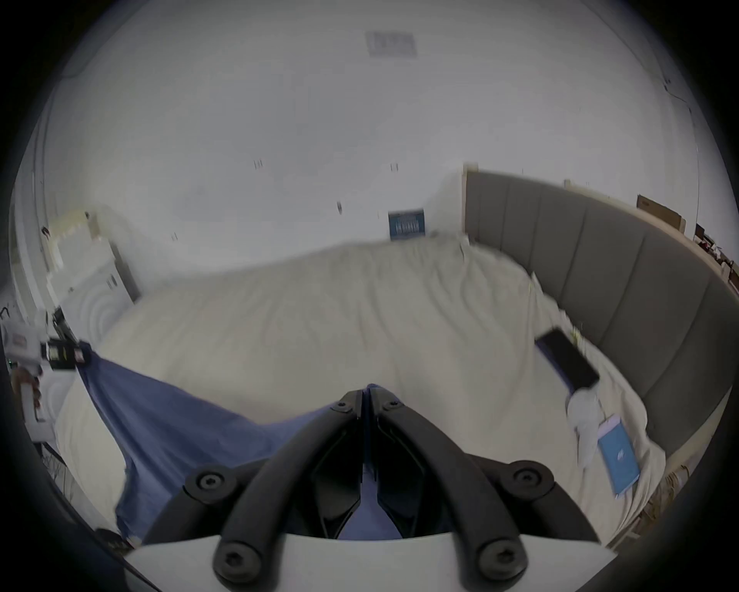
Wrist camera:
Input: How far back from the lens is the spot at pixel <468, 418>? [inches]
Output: Approximately 11.7 inches.
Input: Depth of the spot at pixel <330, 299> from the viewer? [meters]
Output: Approximately 0.627 meters.
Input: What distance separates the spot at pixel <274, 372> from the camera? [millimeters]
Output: Approximately 420 millimeters.
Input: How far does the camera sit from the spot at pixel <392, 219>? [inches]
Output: Approximately 40.1 inches.
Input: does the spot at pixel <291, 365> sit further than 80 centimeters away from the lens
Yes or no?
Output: No.
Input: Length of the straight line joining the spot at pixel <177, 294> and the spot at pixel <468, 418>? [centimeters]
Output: Approximately 129.9 centimeters.
